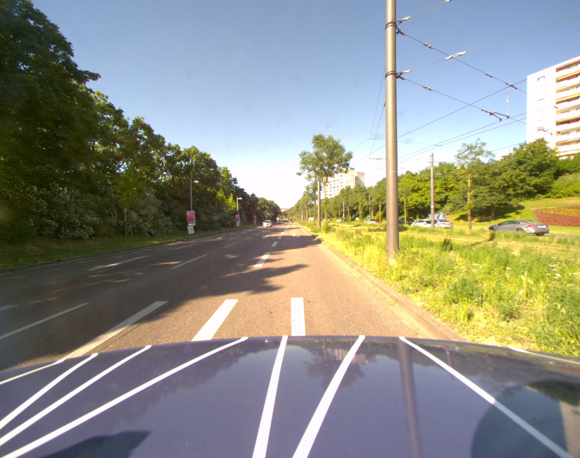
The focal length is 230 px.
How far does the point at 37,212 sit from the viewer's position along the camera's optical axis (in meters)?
13.0

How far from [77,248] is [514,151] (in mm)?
57488

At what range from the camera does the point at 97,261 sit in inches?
422

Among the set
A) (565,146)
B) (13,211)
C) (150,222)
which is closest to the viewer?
(13,211)

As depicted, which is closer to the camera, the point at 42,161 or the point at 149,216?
the point at 42,161

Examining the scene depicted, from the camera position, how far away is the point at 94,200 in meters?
17.1

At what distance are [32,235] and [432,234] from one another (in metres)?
26.2

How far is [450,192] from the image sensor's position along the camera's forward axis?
47.2m

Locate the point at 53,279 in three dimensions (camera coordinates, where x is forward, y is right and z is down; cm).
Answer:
(728, -766, 164)

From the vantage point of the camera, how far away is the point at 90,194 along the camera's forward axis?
708 inches

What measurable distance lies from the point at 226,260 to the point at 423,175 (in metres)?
52.4

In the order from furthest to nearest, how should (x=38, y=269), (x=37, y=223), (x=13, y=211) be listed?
(x=37, y=223) → (x=13, y=211) → (x=38, y=269)

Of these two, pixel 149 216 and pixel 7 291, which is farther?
pixel 149 216

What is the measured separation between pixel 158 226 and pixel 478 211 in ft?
162

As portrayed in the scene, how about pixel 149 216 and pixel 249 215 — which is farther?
pixel 249 215

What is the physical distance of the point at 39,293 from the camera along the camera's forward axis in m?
5.83

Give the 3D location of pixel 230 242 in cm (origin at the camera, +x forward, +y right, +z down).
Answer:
(1848, -488, 106)

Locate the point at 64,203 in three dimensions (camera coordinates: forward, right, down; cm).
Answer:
(1465, -1484, -167)

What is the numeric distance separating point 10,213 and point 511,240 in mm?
28123

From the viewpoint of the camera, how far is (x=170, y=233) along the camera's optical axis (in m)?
22.9

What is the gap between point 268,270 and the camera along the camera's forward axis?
7722 mm

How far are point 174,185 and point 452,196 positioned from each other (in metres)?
50.1

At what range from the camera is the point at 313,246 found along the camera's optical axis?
1366 centimetres
